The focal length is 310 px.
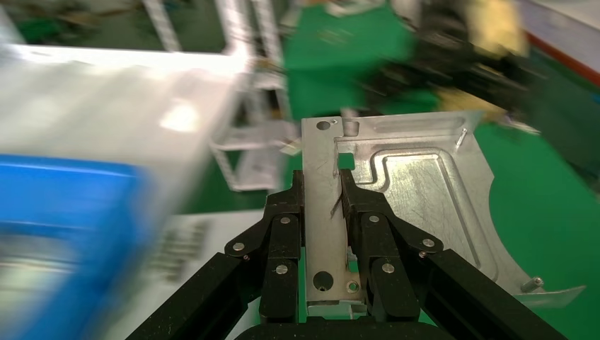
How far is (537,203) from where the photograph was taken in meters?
0.48

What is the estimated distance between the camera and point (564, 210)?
0.46m

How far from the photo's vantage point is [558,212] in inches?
18.08

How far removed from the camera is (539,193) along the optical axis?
0.49m
